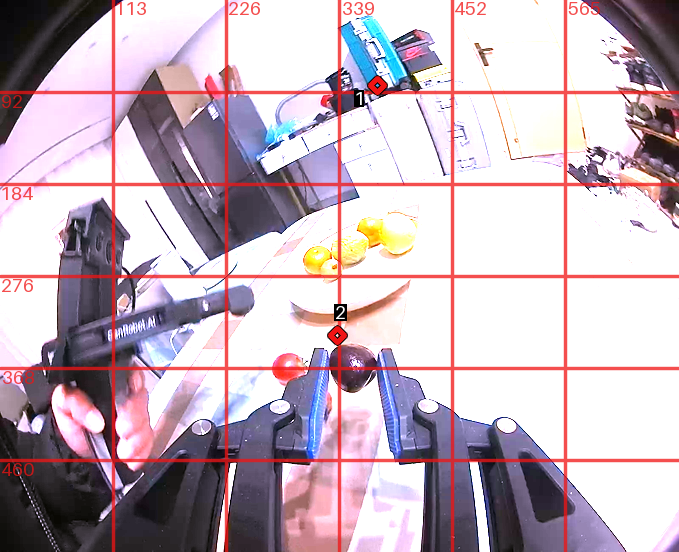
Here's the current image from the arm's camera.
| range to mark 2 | 0.267 m |
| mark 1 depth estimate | 1.310 m |
